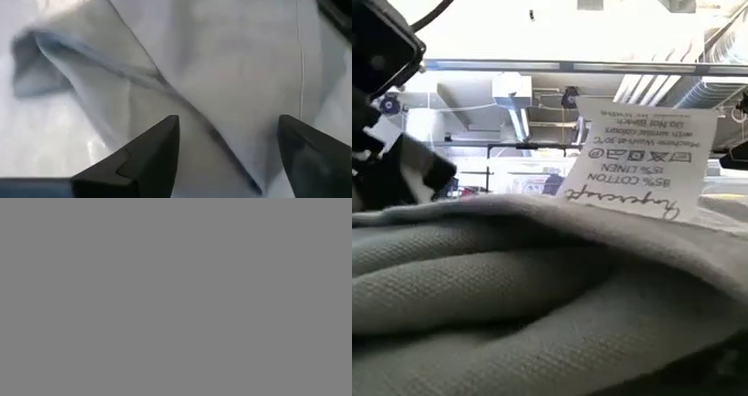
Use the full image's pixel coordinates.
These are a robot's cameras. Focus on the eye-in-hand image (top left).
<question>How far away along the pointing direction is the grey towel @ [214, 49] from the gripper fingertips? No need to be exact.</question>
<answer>5 centimetres</answer>
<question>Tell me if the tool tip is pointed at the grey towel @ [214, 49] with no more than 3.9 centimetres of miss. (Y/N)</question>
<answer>Y</answer>
